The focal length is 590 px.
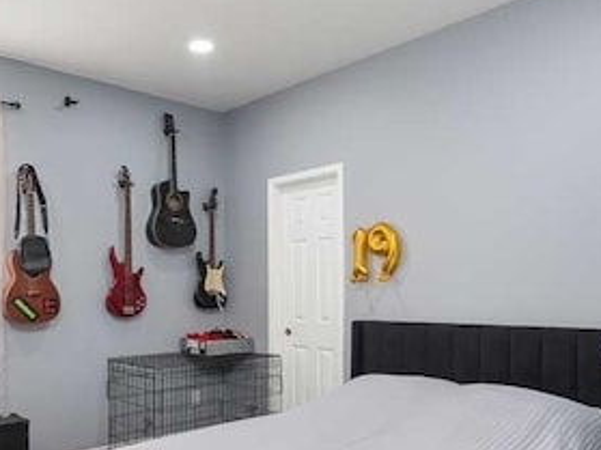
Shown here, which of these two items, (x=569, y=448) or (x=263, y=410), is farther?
(x=263, y=410)

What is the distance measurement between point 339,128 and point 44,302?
2269 millimetres

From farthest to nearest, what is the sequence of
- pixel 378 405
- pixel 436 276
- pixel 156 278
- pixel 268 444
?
pixel 156 278 > pixel 436 276 > pixel 378 405 > pixel 268 444

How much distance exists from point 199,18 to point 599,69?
2.01m

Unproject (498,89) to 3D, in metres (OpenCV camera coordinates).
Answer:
(1.01, -0.68, 3.38)

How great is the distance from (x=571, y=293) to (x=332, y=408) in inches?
50.3

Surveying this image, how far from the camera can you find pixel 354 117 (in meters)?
4.06

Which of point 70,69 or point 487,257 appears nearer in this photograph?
point 487,257

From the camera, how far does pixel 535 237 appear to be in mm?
3156

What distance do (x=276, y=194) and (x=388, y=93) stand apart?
1132mm

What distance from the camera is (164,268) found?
14.6 ft

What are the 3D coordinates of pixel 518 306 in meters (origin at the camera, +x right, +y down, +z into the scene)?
(1.11, 0.45, 3.17)

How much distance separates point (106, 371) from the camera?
3986 millimetres

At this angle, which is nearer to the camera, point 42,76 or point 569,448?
point 569,448

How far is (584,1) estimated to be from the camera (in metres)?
3.15

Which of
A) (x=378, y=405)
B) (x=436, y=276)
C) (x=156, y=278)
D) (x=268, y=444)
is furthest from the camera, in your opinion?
(x=156, y=278)

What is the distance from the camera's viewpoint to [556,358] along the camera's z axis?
9.54 ft

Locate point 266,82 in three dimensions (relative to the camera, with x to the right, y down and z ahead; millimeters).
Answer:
(-275, -988, 4429)

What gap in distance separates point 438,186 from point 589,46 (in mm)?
950

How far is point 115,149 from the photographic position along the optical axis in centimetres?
423

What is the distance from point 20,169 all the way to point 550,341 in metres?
3.22

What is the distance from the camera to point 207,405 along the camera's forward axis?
14.4 ft

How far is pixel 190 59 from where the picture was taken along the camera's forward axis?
12.9ft
